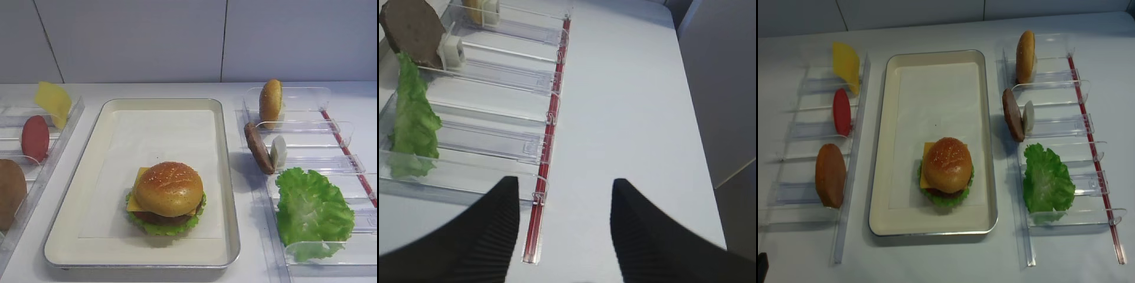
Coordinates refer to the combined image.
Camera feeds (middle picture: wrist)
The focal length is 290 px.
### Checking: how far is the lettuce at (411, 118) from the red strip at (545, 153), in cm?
approximately 14.1 cm

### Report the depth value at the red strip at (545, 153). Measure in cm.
approximately 33.2 cm

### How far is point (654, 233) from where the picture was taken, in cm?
approximately 7.7 cm

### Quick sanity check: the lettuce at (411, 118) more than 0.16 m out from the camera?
yes

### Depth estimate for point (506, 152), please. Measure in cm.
approximately 32.5 cm

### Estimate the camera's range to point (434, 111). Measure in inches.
approximately 13.4 in

